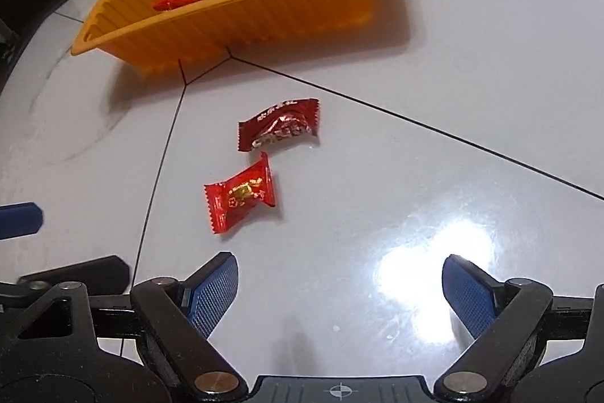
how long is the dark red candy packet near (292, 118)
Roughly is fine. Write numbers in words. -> Fifty-five millimetres
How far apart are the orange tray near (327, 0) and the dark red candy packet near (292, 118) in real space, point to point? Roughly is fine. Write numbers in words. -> Ninety-one millimetres
